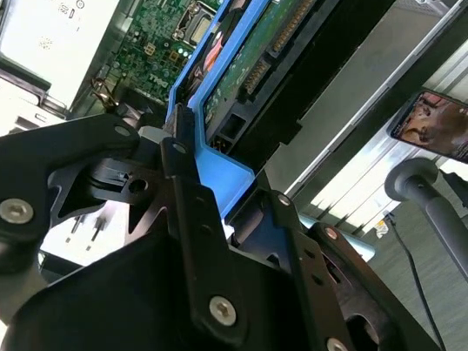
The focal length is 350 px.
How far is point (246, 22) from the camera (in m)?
0.144
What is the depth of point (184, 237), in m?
0.077
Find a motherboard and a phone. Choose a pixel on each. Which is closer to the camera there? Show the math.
Motherboard: pixel (173, 16), depth: about 41.4 cm
Phone: pixel (431, 123), depth: about 49.0 cm
Comparison: 41.4 < 49.0
Answer: motherboard
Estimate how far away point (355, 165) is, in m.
0.543
